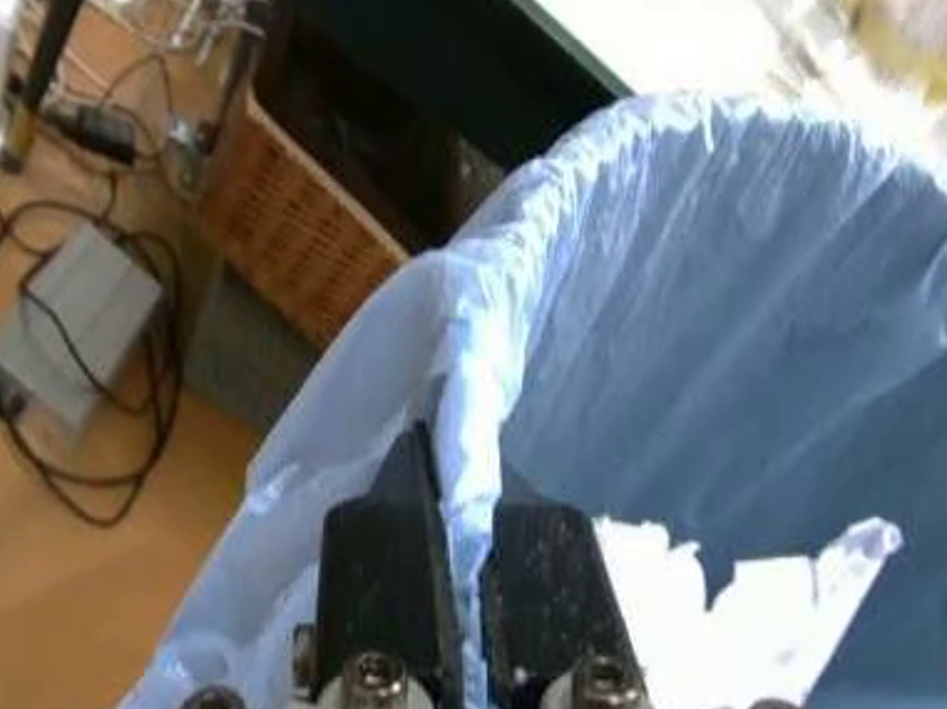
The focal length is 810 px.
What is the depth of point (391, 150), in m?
1.138
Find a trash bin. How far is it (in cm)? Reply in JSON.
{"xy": [722, 322], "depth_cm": 21.7}
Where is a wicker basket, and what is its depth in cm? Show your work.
Position in the image: (279, 217)
Edges: (232, 266), (326, 178)
Span in pixels = sqrt((326 - 232)^2 + (266 - 178)^2) = 129 px
Real span: about 16.8 cm
Distance = focal length * real span / span in pixels = 810 * 16.8 / 129 = 105.5 cm
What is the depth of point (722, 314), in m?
0.216
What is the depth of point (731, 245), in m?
0.202
